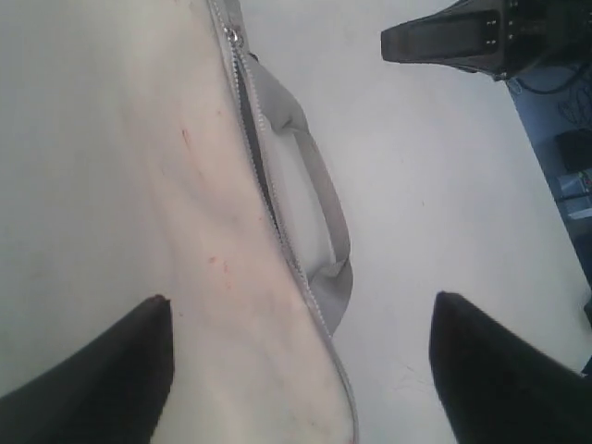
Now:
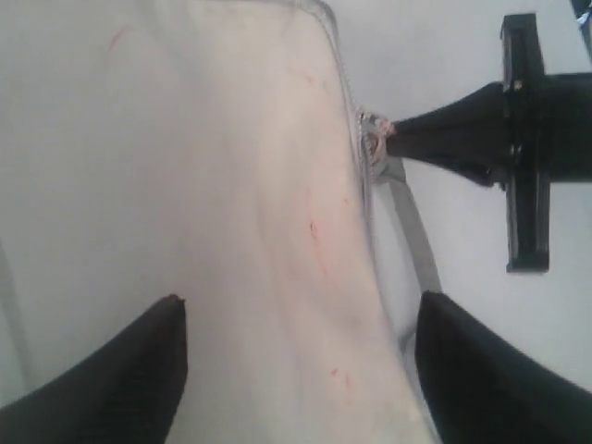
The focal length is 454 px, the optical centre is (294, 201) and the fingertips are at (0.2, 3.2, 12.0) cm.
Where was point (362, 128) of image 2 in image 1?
[233, 48]
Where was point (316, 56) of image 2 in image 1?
out of view
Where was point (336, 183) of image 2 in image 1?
[208, 98]
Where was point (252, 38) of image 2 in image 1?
out of view
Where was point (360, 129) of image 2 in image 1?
[232, 50]
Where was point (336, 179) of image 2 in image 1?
[208, 94]
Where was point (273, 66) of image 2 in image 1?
out of view
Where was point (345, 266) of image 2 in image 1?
[224, 169]
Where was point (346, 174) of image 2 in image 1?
[219, 90]
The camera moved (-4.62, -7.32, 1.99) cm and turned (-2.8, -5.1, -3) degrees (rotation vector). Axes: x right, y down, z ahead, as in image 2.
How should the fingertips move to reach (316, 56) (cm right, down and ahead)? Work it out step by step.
Same point in image 1: out of view, so can't triangulate
Depth by eye ~ 24.8 cm
Right of the camera = (x - centre x) * depth / focal length = (316 - 294) * 24.8 / 454 = 1.2 cm
Down from the camera = (y - centre y) * depth / focal length = (56 - 201) * 24.8 / 454 = -7.9 cm
Offset = (right, down, depth) - fingertips = (1.2, -7.9, 24.8) - (0.2, 3.2, 12.0) = (1.0, -11.1, 12.8) cm
Between the fingers? no
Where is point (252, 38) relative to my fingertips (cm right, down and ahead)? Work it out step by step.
Same point in image 1: out of view, so can't triangulate
Depth by eye ~ 25.2 cm
Right of the camera = (x - centre x) * depth / focal length = (252 - 294) * 25.2 / 454 = -2.3 cm
Down from the camera = (y - centre y) * depth / focal length = (38 - 201) * 25.2 / 454 = -9.0 cm
Offset = (right, down, depth) - fingertips = (-2.3, -9.0, 25.2) - (0.2, 3.2, 12.0) = (-2.5, -12.2, 13.2) cm
Between the fingers? no
